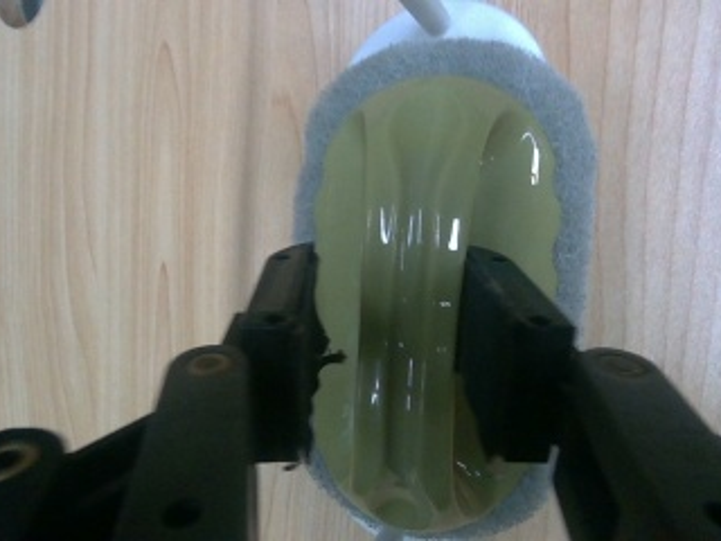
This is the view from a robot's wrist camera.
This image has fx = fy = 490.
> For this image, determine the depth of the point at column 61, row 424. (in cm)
26.5 centimetres
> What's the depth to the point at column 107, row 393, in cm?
24.7 centimetres
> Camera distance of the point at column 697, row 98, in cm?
14.0 centimetres
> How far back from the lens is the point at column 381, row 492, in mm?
96 millimetres
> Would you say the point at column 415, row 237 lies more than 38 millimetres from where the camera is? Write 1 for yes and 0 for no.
1
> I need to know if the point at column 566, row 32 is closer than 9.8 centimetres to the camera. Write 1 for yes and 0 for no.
0
